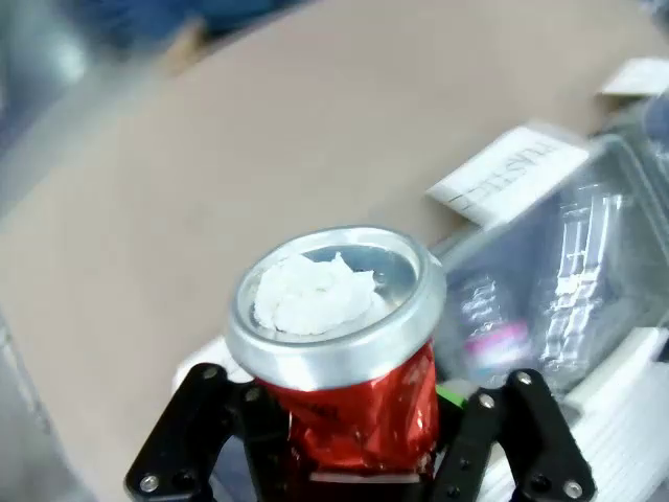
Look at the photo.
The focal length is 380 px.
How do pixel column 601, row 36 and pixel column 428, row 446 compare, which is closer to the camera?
pixel column 428, row 446
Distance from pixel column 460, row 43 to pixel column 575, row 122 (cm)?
18.8
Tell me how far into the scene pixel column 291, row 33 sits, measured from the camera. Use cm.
41.1
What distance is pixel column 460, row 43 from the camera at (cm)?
42.0
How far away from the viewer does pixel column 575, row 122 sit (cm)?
41.7
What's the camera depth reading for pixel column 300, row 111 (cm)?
40.3
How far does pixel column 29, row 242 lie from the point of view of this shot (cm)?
37.8
